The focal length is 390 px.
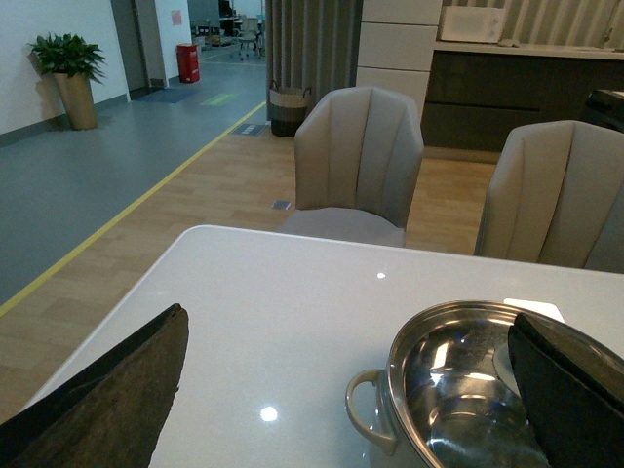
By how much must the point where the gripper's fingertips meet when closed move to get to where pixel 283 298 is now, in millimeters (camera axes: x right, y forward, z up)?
(-57, 563, -78)

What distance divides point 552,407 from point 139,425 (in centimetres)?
8.6

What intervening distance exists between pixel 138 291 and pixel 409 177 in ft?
2.977

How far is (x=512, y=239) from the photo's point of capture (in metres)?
1.112

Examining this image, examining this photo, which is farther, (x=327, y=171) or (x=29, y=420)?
(x=327, y=171)

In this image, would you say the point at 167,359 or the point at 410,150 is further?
the point at 410,150

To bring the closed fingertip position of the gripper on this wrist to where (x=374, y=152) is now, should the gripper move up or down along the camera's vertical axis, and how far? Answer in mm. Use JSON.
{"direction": "up", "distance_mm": 323}

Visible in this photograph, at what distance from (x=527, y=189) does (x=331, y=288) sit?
2.290 feet

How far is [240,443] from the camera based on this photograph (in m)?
0.433

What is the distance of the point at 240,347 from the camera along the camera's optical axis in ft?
1.843

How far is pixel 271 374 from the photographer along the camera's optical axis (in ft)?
1.706

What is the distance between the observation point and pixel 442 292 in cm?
69.0

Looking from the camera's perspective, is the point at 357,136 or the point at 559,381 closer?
the point at 559,381

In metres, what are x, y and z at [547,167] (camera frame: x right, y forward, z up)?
(0.634, 1.038, 0.196)

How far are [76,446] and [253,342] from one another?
0.526 meters

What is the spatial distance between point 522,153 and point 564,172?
0.131 metres

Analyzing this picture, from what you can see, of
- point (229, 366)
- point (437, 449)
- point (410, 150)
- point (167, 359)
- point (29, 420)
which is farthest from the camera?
point (410, 150)

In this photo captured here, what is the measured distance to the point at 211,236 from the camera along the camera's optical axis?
836 millimetres

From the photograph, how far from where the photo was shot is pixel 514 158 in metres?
1.029

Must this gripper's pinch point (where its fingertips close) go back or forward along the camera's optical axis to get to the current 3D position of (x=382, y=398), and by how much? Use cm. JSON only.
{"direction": "forward", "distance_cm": 25.6}

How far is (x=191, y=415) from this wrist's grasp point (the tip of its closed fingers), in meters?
0.430

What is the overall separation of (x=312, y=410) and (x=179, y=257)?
0.426m

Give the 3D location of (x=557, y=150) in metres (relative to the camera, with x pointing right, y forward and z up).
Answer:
(0.653, 1.025, 0.238)

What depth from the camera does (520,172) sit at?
3.395ft

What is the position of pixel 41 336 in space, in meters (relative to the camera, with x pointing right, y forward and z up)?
(-1.085, 1.548, -0.388)

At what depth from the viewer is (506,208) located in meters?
1.073

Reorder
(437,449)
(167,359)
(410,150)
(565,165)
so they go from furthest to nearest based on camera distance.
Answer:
(410,150), (565,165), (437,449), (167,359)
